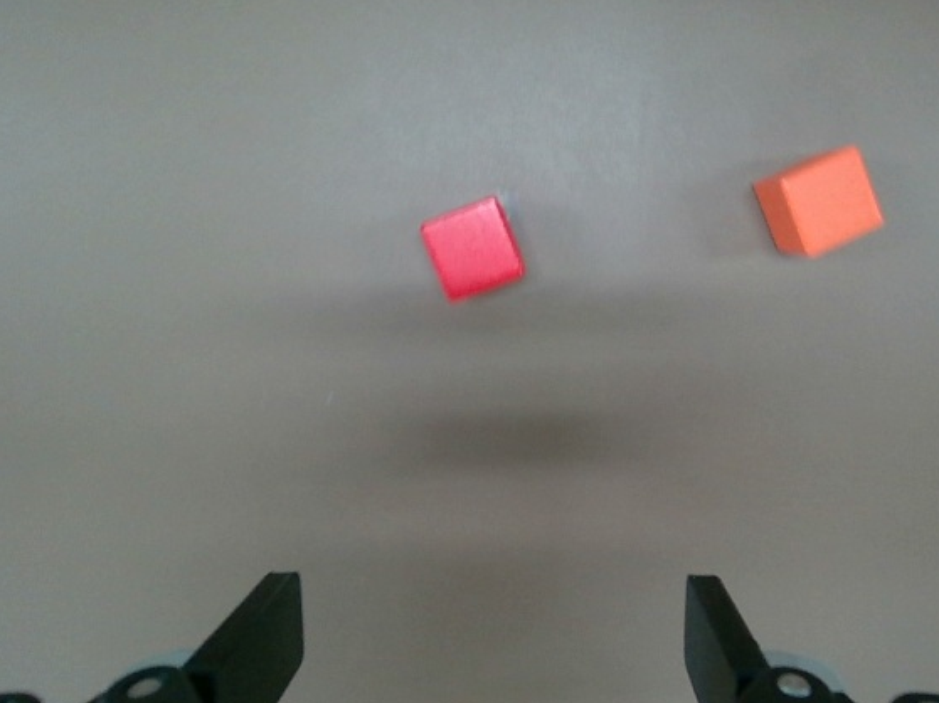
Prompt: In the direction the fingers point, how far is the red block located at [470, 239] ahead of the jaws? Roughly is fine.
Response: Around 9 in

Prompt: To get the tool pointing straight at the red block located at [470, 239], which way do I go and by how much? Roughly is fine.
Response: 1 in to the left, 4 in up

